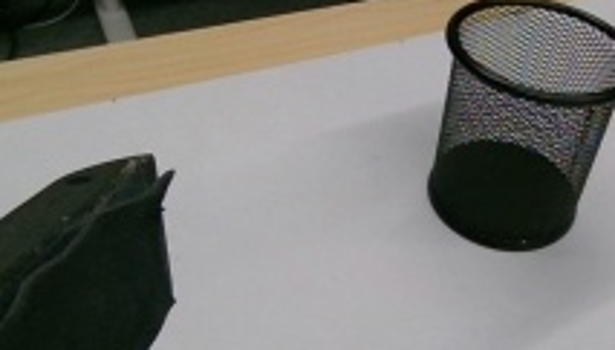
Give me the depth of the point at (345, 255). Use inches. 12.2 inches
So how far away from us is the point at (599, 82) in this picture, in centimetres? 28.8 centimetres
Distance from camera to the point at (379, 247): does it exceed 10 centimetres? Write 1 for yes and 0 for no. 1
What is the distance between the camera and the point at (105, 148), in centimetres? 36.9 centimetres
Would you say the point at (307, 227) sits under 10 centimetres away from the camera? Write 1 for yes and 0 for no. 0
